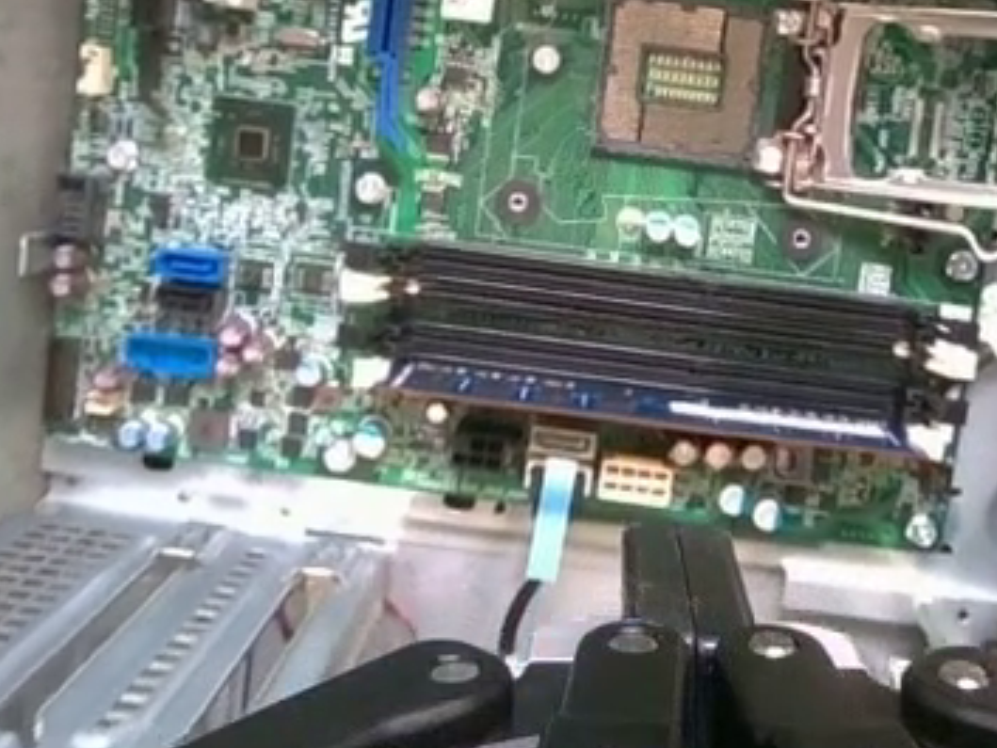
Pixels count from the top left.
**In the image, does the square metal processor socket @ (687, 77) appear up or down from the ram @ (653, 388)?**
Up.

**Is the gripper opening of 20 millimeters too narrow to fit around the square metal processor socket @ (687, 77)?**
Yes.

